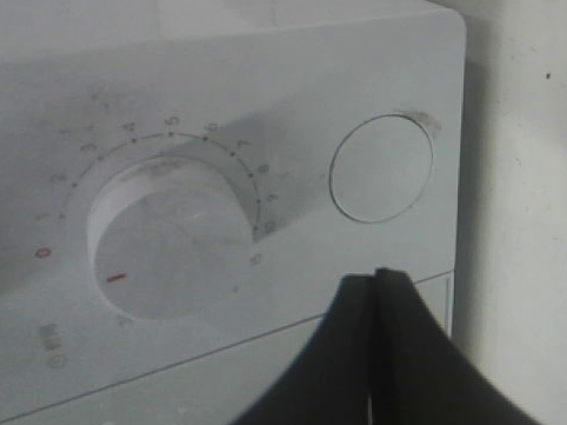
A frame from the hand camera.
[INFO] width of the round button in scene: 1.4 in
